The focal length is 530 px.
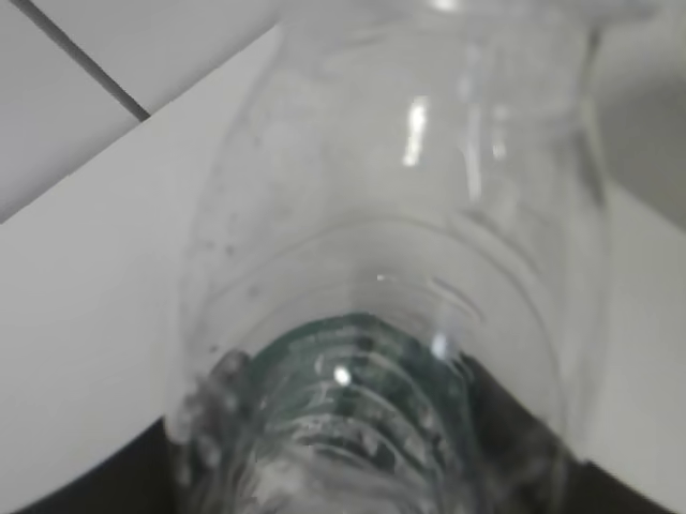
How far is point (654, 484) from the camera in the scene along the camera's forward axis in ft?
0.647

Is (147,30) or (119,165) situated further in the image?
(119,165)

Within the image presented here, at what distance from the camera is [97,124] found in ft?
1.216

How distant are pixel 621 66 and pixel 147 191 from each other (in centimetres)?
29.1

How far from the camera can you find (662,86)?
0.858 ft

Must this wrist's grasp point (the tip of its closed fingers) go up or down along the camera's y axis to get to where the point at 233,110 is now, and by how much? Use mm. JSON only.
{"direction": "up", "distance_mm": 119}

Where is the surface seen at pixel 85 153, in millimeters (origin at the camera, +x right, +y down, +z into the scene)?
(-186, -62, 383)

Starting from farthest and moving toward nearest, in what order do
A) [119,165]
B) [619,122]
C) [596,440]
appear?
[119,165] > [619,122] > [596,440]

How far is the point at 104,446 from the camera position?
0.930 ft

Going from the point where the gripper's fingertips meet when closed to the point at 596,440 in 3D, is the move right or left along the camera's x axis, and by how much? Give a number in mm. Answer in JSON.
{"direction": "right", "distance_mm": 97}

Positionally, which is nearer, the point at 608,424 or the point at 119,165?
the point at 608,424

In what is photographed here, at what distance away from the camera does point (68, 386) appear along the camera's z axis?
1.013 feet

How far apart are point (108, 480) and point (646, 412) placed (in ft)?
0.676

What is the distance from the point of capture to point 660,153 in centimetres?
24.8

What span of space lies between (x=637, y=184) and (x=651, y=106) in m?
0.044

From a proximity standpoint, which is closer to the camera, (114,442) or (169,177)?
(114,442)

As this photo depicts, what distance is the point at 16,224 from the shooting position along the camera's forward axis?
38.6 centimetres

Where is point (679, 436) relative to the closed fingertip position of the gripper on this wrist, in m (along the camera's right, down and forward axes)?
(0.125, 0.043, 0.080)

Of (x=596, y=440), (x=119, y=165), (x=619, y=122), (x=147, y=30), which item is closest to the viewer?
(x=596, y=440)

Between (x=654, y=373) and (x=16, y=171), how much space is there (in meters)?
0.397

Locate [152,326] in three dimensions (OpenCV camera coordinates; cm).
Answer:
(-11.0, 5.0, 30.6)

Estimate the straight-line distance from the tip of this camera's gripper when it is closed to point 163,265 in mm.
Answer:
231

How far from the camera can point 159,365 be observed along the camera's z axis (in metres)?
0.292

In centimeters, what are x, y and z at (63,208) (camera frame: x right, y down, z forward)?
(-19.7, -2.2, 37.5)

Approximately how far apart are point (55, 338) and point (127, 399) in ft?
0.243

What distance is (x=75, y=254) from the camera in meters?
0.352

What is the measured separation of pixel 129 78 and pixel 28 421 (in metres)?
0.223
